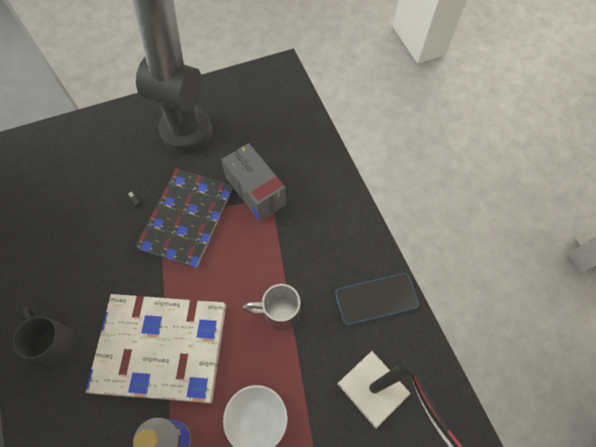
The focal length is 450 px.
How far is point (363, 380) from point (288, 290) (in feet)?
0.668

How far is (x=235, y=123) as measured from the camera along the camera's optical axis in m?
1.040

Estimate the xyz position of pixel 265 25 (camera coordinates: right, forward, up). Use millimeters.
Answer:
(-171, 2394, 1046)

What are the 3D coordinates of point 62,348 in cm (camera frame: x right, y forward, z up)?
(-40.6, 78.0, -21.5)

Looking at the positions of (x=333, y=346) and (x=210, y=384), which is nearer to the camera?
(x=210, y=384)

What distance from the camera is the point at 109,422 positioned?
770mm

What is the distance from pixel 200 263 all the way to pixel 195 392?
0.242 m

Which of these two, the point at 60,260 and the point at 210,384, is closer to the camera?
the point at 210,384

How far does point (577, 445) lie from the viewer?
5.097 feet

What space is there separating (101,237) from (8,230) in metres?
0.192

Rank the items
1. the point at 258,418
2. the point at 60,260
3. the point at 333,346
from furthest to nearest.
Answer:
the point at 60,260
the point at 333,346
the point at 258,418

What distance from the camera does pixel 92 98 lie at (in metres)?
2.175

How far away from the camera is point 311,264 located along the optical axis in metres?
0.896

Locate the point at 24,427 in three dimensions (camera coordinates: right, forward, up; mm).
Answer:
(-463, 766, -345)

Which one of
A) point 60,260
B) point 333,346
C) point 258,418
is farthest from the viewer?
point 60,260

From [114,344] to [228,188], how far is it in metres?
0.368

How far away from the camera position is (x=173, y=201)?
933 mm

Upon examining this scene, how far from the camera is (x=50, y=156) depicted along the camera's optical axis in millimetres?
997

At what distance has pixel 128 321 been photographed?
820mm

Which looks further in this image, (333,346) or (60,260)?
(60,260)

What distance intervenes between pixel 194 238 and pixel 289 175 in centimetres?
24.5

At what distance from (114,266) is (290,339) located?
0.375 m

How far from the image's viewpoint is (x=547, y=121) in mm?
2142
